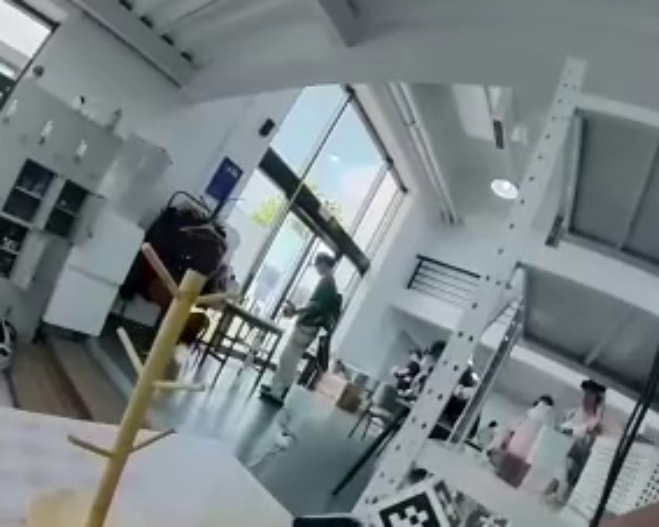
Can you tell how far the surface at [105, 236] is from the camera? I need it in m.
Answer:
2.47m
What is the distance between the camera and the surface at [66, 260]? I need it in m.
Answer:
2.29m
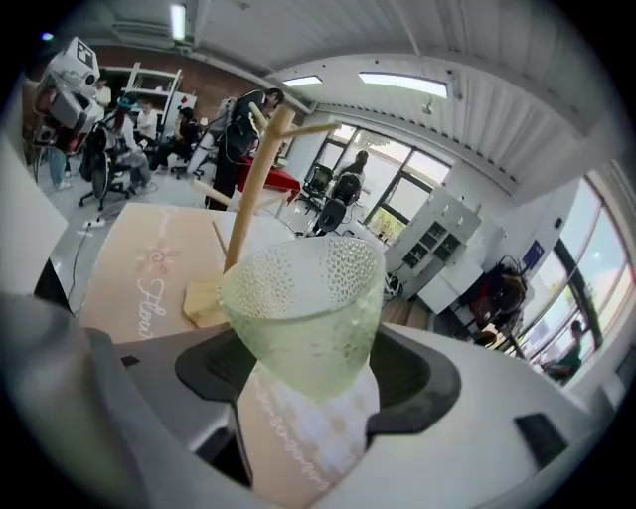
Can you tell how far the surface at [369, 228] is from the camera? I need it in m.
Answer:
3.37m
What is the distance between the camera and the surface at [322, 286]? I need it in m.
Answer:
0.10m
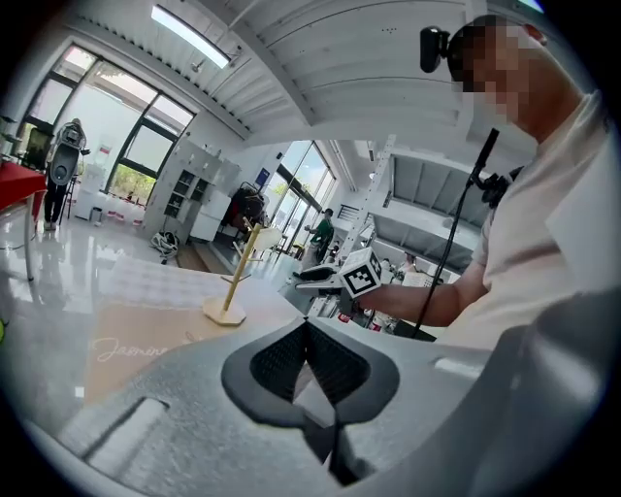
Can you tell how far the surface at [270, 130] is from the camera? I need it in m.
Answer:
2.34m
What is the distance between the camera and the surface at [388, 196]? I need it in m.
Answer:
1.21m
